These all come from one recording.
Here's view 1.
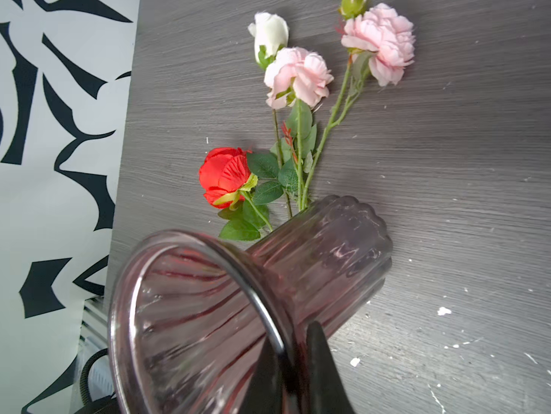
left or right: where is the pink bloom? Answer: Right.
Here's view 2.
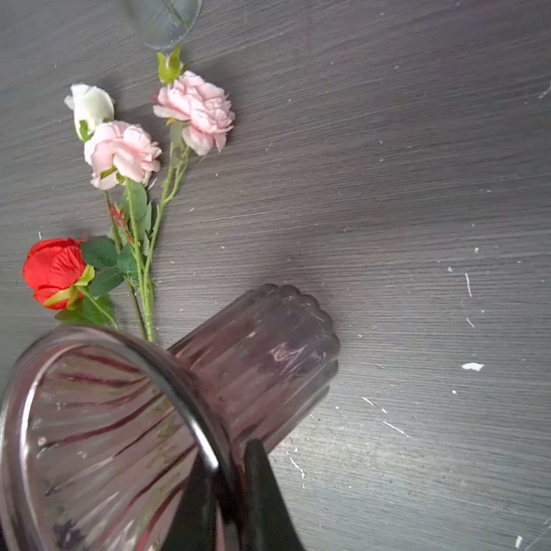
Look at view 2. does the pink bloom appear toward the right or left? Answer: Left.
